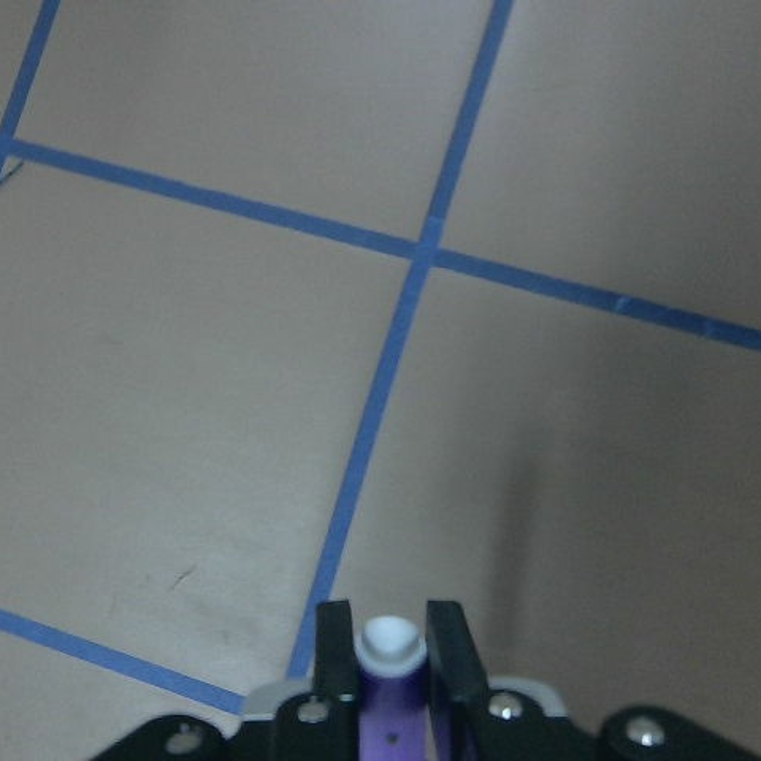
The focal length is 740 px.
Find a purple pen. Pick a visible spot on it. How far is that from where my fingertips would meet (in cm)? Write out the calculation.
Where the fingertips would meet: at (387, 647), depth ≈ 16.0 cm
Purple pen: at (387, 646), depth ≈ 13.7 cm
Ahead = object depth − fingertip depth = 13.7 − 16.0 = -2.3 cm
Right of the fingertips ≈ -0.2 cm
Down from the fingertips ≈ -0.9 cm
Straight-line distance = √(ahead² + right² + down²) = √((-2.3)² + (-0.2)² + (-0.9)²) = 2.5 cm
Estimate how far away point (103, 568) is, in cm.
37.8
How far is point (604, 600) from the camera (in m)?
0.350
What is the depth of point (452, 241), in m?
0.375
